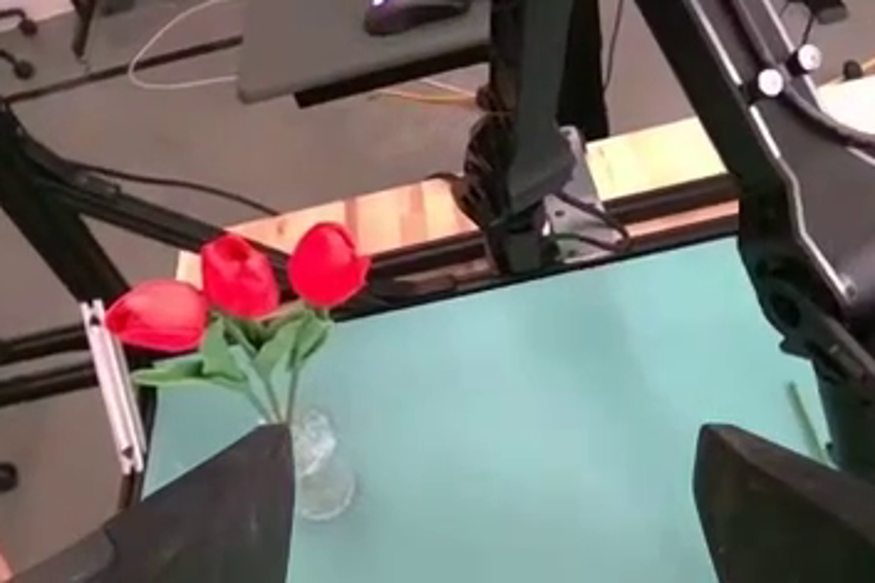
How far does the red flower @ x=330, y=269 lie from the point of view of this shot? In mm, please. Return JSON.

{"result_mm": 364}

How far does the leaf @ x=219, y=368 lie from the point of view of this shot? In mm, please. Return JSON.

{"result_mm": 434}

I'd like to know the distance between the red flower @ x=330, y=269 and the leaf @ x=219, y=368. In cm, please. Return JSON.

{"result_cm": 11.0}

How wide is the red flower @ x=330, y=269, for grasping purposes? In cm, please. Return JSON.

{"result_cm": 3.5}

